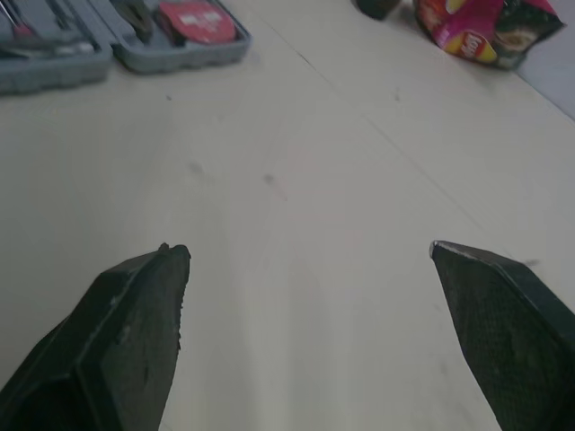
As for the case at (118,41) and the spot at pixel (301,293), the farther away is the case at (118,41).
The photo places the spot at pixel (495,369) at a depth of 70 mm.
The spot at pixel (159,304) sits 75 mm from the camera.
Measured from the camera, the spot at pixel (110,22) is 273 mm away.
